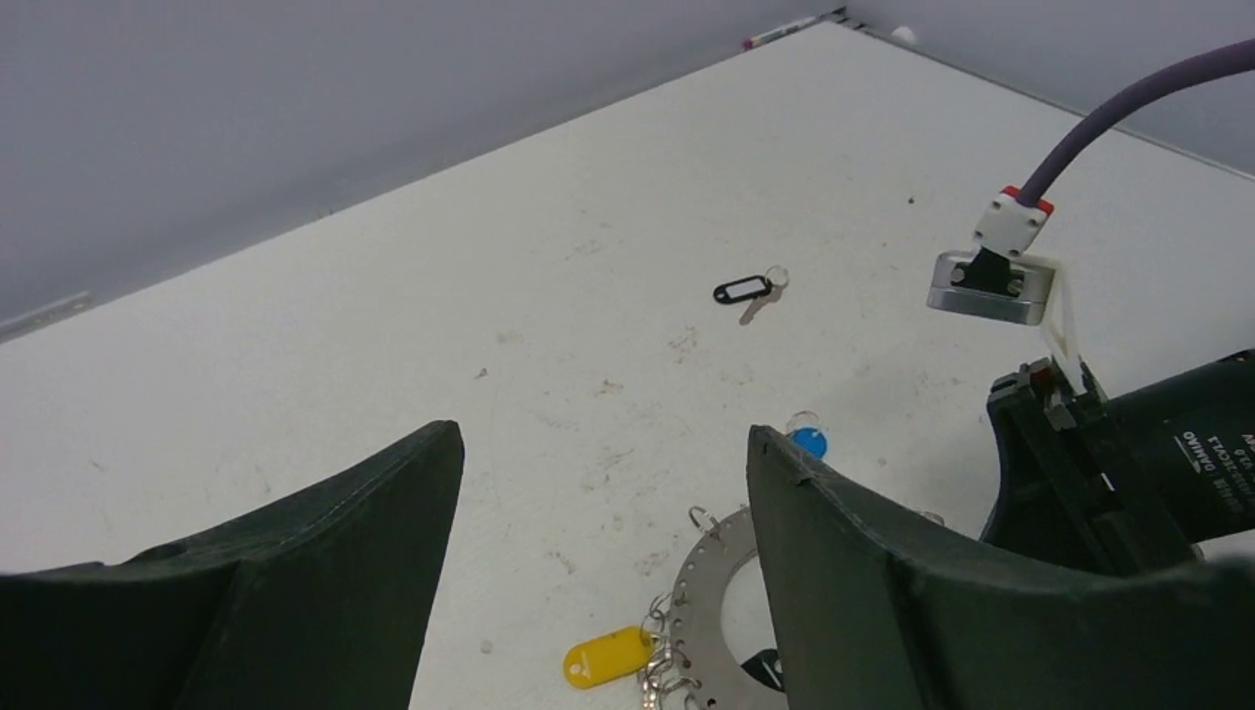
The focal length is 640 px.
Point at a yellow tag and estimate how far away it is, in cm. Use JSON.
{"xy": [607, 654], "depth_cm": 33.5}
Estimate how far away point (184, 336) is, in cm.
52.6
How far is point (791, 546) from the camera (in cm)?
10.8
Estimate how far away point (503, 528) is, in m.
0.390
